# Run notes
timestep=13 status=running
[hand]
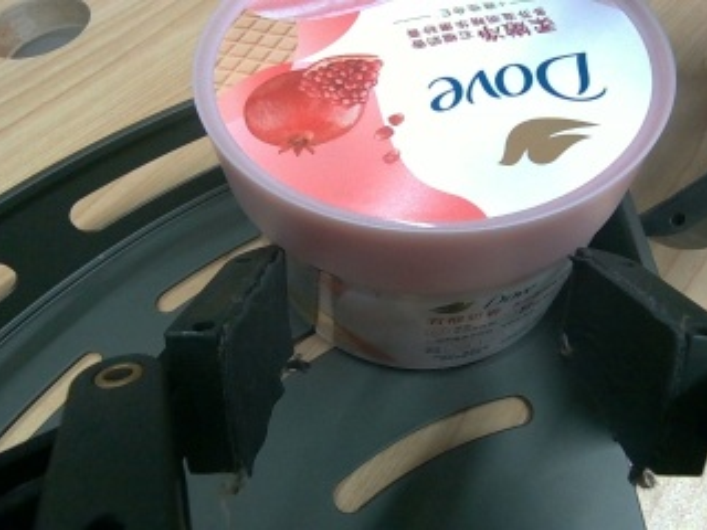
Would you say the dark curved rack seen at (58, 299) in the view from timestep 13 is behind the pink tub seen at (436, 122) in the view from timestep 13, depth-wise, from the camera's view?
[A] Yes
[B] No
A
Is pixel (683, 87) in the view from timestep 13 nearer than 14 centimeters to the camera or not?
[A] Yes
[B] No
B
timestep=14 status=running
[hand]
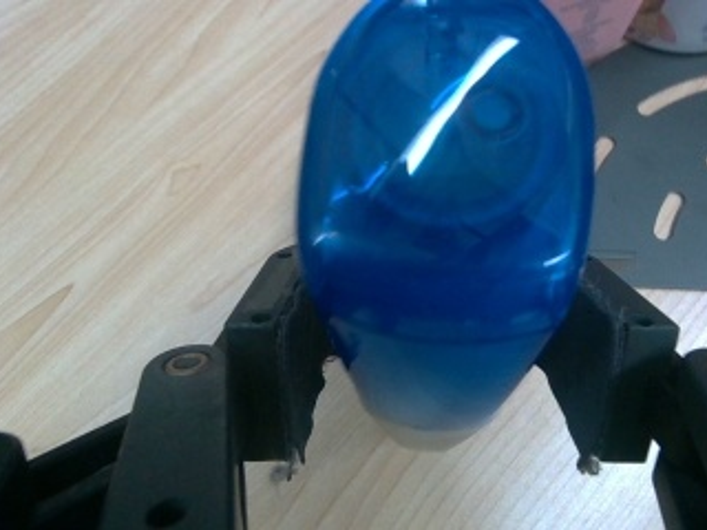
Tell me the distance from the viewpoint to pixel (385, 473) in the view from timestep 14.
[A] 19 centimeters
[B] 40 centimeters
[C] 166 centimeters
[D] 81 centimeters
A
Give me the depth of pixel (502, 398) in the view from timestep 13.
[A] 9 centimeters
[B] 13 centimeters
B
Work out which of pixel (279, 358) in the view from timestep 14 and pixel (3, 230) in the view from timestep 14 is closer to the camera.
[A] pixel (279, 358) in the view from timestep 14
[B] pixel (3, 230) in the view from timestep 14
A
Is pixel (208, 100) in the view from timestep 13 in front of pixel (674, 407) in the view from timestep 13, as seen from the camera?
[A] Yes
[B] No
B
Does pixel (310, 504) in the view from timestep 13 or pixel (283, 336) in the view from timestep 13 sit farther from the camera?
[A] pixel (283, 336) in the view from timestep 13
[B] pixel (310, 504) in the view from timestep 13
B
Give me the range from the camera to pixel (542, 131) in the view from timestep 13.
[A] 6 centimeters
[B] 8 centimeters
B
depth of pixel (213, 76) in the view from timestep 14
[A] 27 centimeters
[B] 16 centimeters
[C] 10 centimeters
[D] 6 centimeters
A
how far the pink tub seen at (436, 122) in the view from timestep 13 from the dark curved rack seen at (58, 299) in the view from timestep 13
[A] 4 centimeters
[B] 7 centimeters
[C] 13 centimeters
C
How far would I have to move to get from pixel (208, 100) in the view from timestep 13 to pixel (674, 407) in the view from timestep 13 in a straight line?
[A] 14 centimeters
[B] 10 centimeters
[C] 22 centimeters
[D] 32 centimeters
B
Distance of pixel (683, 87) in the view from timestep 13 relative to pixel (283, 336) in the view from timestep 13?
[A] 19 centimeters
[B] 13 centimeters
A
